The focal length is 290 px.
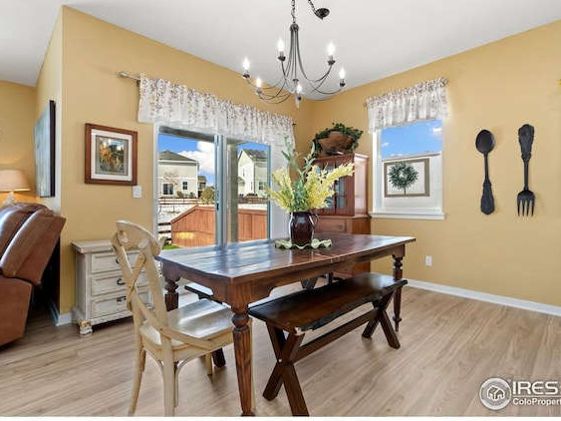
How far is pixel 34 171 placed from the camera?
404 cm

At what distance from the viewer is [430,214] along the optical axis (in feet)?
11.2

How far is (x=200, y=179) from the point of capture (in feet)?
11.7

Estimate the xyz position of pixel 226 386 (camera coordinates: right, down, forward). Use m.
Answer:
(-0.31, 1.01, 1.64)

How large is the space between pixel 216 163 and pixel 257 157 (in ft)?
2.22

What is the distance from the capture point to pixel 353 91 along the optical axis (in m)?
4.18

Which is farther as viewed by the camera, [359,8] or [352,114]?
[352,114]

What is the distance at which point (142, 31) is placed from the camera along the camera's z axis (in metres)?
2.86

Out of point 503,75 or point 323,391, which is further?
point 503,75

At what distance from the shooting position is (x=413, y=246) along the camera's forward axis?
11.9ft

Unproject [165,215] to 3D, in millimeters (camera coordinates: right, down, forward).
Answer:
(-1293, 64, 3275)

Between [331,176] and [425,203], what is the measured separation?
7.62 feet

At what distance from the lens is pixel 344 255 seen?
1.64 m

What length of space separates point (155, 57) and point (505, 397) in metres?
3.88

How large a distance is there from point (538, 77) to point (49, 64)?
482cm

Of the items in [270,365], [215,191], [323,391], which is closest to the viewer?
[323,391]

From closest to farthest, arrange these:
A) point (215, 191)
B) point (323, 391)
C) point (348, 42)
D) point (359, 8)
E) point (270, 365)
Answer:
point (323, 391), point (270, 365), point (359, 8), point (348, 42), point (215, 191)

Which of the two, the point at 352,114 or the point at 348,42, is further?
the point at 352,114

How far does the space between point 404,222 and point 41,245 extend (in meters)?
3.70

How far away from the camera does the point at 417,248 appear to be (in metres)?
3.57

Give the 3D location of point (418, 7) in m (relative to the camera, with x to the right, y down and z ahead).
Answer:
(1.17, -1.73, 2.48)

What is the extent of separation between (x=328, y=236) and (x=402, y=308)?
1187 mm

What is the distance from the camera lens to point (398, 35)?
114 inches
